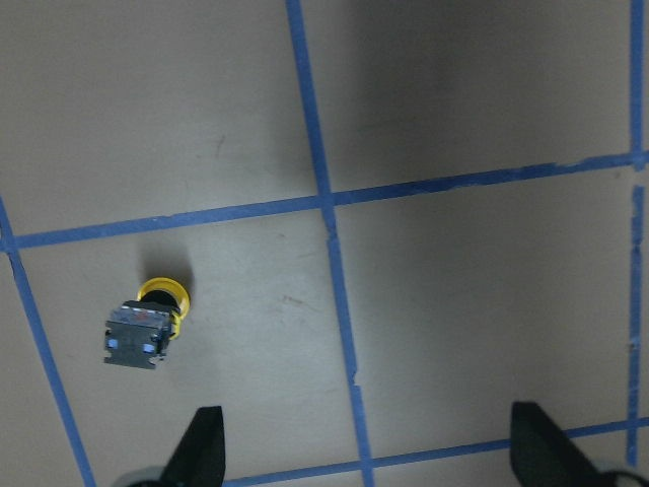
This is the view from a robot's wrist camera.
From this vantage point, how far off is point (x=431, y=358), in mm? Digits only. 394
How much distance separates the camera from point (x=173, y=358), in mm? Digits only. 384
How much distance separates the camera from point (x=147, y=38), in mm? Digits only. 321
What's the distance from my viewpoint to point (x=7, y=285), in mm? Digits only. 361
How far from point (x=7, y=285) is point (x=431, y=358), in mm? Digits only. 341
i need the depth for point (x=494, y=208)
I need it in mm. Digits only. 363
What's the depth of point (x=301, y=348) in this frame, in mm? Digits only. 387
